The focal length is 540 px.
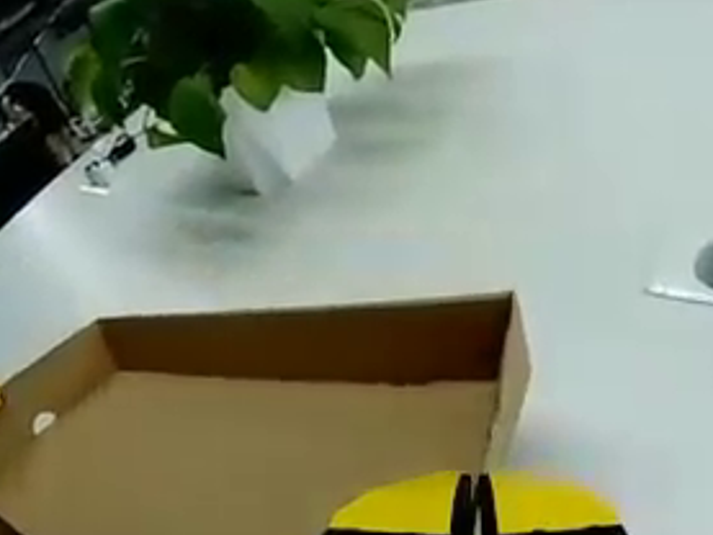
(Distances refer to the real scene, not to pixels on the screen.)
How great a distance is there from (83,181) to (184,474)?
1.136 metres

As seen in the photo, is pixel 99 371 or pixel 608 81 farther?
pixel 608 81

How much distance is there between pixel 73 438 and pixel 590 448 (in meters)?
0.287

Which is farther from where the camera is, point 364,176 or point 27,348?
point 27,348

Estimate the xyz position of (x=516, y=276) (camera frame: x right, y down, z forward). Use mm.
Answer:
(96, 6, 318)

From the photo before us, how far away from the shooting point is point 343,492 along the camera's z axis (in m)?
0.189

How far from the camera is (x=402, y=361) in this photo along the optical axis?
9.34 inches

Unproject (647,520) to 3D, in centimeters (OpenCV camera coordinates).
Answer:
(11.0, 10.5, 17.8)

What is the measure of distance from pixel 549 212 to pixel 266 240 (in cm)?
26.1

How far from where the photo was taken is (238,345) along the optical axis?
0.944ft

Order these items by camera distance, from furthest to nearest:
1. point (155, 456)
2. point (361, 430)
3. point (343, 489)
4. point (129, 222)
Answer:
point (129, 222), point (155, 456), point (361, 430), point (343, 489)

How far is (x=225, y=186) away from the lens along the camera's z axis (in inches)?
25.84

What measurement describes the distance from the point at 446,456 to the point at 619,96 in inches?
14.80

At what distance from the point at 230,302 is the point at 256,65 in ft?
0.649

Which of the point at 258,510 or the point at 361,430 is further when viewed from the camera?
the point at 361,430

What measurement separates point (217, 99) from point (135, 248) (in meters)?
0.285

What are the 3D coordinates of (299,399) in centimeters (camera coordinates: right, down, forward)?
(-2.9, 6.4, 25.9)

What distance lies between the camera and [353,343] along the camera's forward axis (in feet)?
0.806

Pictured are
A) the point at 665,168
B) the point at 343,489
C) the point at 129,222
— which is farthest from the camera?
the point at 129,222

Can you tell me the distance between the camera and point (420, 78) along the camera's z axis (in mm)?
651

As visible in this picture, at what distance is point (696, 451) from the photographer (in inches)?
7.37

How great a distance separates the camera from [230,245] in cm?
52.7

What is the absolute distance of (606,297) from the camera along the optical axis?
274 millimetres
